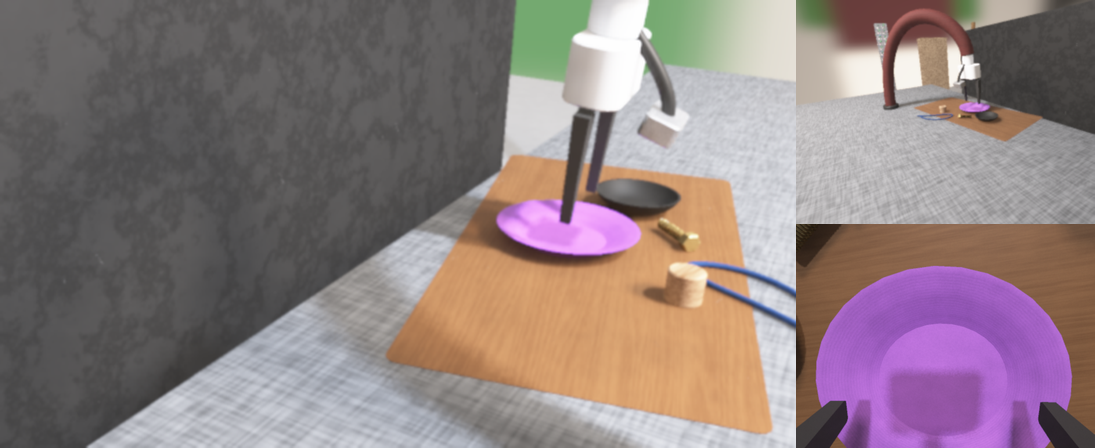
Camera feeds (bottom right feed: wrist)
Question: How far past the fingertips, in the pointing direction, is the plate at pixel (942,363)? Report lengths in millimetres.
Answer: The plate at pixel (942,363): 38 mm.

